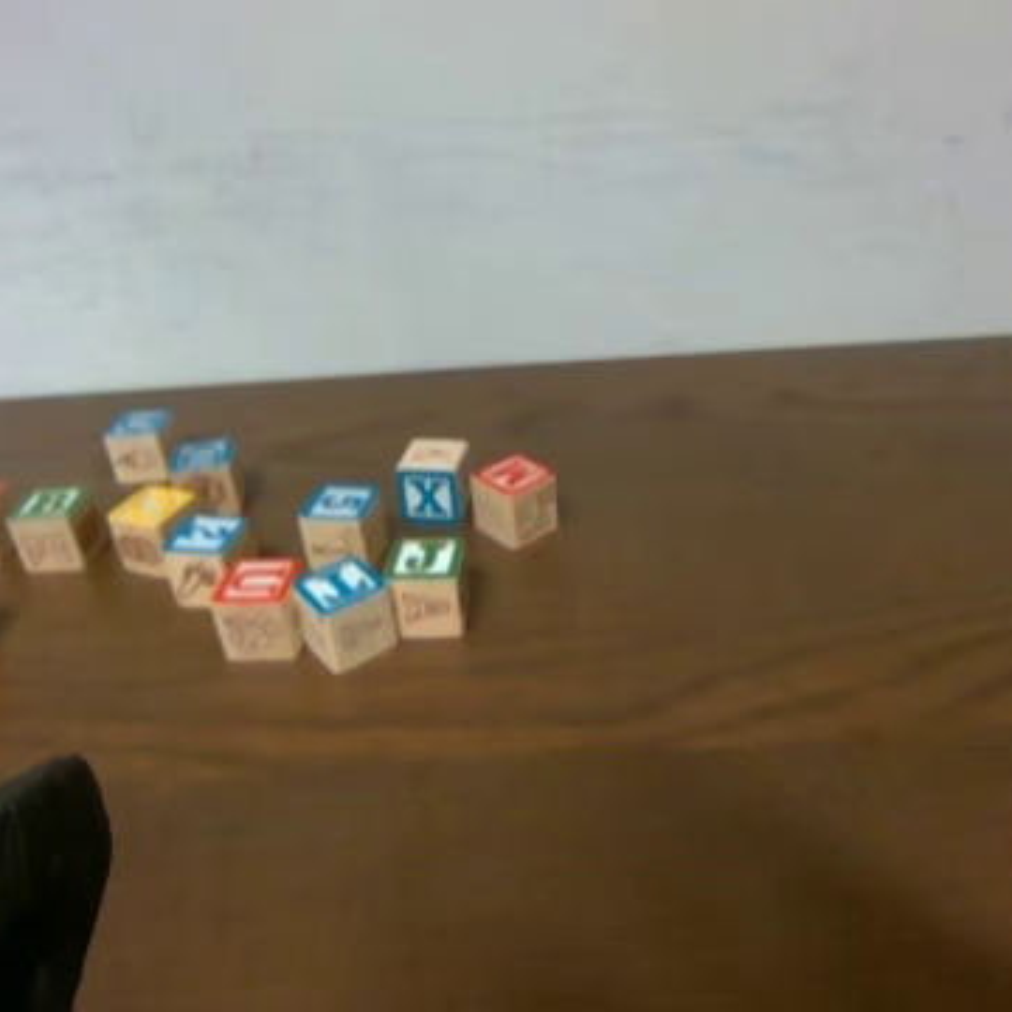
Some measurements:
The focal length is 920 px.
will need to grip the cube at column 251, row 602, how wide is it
Probably around 33 mm.

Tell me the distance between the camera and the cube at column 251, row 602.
About 359 mm from the camera.

